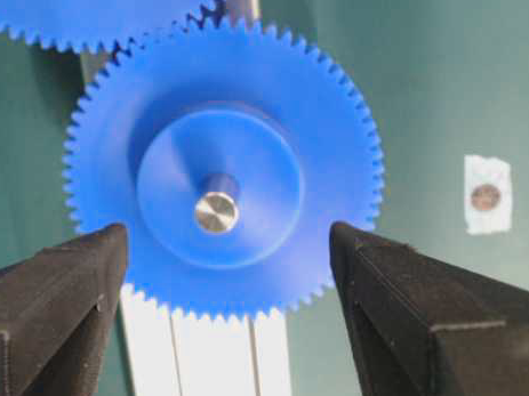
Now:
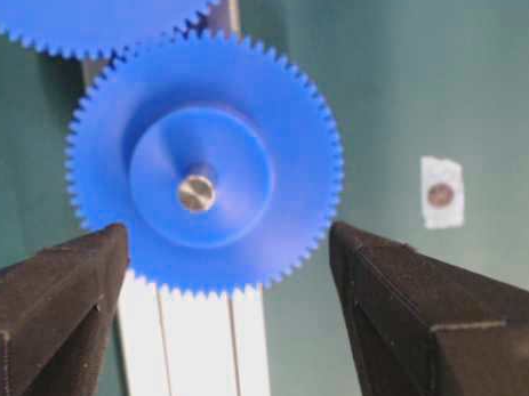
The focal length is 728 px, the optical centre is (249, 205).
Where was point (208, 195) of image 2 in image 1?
[230, 214]
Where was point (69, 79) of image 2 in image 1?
[67, 78]
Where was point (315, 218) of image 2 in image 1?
hidden
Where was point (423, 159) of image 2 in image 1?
[467, 157]
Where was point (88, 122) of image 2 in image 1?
[88, 126]
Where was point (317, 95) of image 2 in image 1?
[354, 92]
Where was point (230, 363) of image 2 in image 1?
[252, 388]
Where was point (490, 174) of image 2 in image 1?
out of view
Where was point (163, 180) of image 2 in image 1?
[177, 196]
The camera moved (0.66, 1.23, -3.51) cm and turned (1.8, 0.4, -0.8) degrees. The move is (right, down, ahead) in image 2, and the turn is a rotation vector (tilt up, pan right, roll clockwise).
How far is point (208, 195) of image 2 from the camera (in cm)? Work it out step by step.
Match in image 1: (230, 214)
Lens distortion: small
Corrected for the turn = (230, 214) rotated by (-1.8, -0.4, 0.8) degrees = (225, 237)
Parallax in y = 237 - 195 = 42 px
Pixels from centre = 237 - 205 = 32 px
Depth = (focal length * move down - pixels from centre * move ahead) / parallax = (728 * 1.23 - 32 * (-3.51)) / 42 = (895.44 - (-112.32)) / 42 = 1007.76 / 42 = 24.0 cm
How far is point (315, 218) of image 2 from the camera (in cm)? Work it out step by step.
Match in image 1: hidden, so can't triangulate
Estimated depth ≈ 27.1 cm
